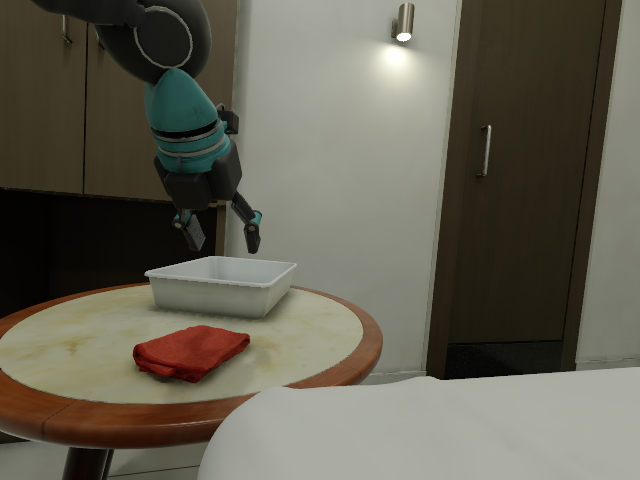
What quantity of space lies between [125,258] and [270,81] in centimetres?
106.2

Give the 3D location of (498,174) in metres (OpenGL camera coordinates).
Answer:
(0.852, 0.313, -1.425)

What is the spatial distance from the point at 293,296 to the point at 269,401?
0.562 m

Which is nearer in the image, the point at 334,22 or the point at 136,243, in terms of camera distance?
the point at 334,22

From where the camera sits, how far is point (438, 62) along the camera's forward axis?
51.32 inches

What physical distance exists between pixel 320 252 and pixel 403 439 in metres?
1.097

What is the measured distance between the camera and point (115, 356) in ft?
1.223

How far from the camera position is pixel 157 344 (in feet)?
1.210

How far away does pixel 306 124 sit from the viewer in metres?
1.186

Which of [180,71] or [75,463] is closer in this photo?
[180,71]

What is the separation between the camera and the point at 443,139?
1338 millimetres

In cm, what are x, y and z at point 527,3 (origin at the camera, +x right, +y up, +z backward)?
(96.6, 110.1, -139.0)

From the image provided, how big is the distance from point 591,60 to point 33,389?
7.565 feet

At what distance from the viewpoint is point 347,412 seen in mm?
162

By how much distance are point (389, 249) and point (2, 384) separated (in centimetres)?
119.8

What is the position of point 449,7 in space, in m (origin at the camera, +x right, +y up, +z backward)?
(0.562, 1.009, -1.296)

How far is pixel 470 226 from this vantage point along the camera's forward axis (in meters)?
1.410

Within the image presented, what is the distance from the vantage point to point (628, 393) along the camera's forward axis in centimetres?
20.9

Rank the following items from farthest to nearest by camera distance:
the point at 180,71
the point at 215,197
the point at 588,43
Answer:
1. the point at 588,43
2. the point at 215,197
3. the point at 180,71

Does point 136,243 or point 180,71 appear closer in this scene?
point 180,71

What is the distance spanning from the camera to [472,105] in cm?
136.1

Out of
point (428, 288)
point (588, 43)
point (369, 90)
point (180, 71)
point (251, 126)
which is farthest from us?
point (588, 43)

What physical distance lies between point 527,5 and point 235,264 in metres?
1.764
